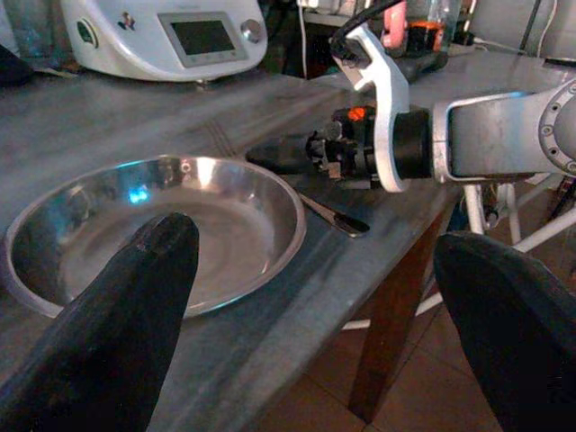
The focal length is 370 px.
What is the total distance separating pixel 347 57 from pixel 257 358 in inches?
7.56

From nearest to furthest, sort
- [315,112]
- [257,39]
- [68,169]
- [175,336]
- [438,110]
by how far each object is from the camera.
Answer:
[175,336], [438,110], [68,169], [315,112], [257,39]

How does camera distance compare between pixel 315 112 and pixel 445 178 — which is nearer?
pixel 445 178

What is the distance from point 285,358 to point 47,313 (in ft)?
0.341

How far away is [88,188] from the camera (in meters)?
0.234

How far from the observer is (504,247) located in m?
0.079

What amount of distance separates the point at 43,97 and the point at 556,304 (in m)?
0.572

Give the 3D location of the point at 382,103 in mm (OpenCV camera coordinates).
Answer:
(58, -71, 234)

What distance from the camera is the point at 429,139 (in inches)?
8.98

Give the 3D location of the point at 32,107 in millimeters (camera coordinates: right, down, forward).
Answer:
(-314, -129, 440)

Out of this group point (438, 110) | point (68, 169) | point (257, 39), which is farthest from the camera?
point (257, 39)

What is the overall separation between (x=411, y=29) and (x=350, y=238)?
0.667m

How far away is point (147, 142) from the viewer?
0.367 meters

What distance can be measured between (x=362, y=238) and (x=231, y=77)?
0.448 metres

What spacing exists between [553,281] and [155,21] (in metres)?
0.553

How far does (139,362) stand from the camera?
6.7 cm

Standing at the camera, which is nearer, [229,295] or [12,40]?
[229,295]

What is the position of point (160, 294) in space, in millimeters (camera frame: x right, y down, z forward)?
(-27, 17, 75)

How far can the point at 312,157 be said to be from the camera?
263 mm

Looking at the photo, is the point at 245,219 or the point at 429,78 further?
the point at 429,78

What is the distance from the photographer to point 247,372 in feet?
0.527

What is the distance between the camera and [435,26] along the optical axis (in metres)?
0.743

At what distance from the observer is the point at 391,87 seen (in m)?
0.233
